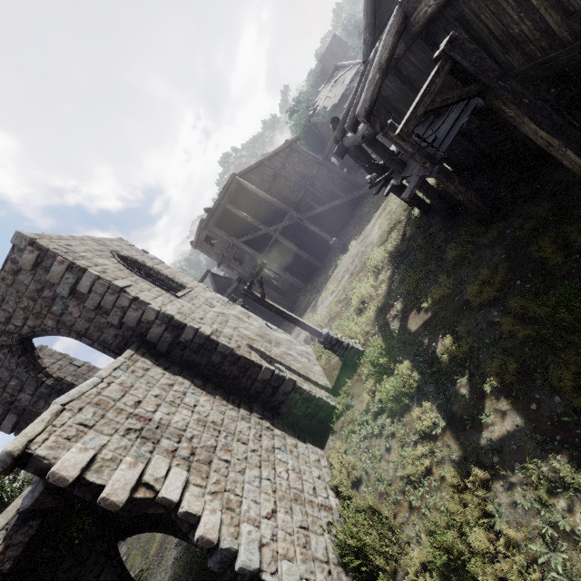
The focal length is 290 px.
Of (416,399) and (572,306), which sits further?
(416,399)

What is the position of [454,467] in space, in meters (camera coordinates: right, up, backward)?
(3.34, -3.60, -5.92)

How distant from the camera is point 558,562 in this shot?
387cm

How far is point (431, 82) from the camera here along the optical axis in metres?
4.27

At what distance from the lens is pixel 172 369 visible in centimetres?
895

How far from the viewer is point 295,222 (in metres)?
26.4

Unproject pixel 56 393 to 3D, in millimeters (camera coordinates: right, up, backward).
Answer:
(-7443, -3281, -9250)

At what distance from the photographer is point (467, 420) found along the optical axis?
20.2 feet

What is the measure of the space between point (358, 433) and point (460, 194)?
773cm

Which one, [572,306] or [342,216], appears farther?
[342,216]

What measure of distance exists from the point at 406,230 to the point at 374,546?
12610 millimetres

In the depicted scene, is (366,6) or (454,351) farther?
(366,6)

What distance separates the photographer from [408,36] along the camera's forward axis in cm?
747

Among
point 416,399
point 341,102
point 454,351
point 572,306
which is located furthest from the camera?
point 341,102

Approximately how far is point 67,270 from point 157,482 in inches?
274

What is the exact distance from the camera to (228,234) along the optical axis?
24719 millimetres

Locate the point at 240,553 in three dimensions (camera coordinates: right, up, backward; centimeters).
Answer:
(-86, -447, -494)

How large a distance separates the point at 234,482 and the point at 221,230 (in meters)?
21.0

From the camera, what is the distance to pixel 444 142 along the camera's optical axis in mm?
8469

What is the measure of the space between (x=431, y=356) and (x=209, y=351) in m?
6.77

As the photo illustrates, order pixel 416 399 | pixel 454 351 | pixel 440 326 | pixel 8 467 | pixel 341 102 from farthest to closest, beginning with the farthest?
pixel 341 102
pixel 440 326
pixel 416 399
pixel 454 351
pixel 8 467

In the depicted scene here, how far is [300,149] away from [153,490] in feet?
84.4

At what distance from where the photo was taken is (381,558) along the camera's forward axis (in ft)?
19.5
